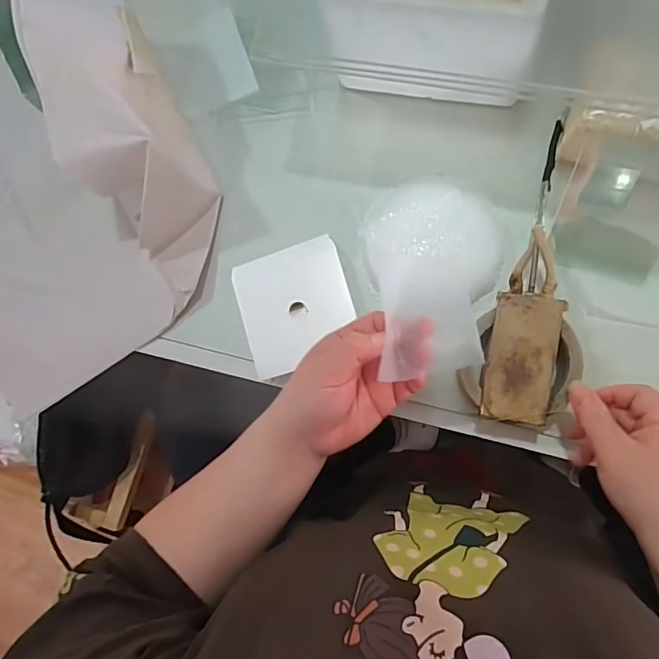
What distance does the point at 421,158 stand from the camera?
0.454m

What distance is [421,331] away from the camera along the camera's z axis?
33.0 cm

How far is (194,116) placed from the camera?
49.4cm

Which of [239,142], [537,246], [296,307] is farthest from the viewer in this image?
[239,142]

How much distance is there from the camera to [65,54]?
397 mm

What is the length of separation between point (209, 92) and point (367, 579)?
0.456 m

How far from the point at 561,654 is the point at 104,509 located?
1.963ft

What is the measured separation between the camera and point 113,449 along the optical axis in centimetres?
62.2

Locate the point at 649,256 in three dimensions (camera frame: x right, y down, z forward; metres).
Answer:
(0.269, -0.061, 0.391)

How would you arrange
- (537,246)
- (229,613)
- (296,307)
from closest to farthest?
(229,613), (537,246), (296,307)

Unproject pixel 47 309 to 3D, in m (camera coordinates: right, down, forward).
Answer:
(-0.269, -0.016, 0.498)

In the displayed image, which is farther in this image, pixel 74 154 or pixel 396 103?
pixel 396 103

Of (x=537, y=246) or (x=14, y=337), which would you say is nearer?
(x=537, y=246)

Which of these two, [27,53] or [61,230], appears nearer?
[27,53]

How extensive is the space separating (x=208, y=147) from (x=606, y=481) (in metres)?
0.449

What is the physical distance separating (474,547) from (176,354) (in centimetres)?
31.2

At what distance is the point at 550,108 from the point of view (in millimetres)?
423

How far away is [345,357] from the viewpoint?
0.330m

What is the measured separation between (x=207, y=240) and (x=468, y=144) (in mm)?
256

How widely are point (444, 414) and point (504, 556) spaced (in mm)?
135

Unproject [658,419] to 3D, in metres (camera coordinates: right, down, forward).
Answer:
(0.222, 0.061, 0.305)

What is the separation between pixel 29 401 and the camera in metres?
0.507

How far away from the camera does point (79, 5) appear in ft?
1.380
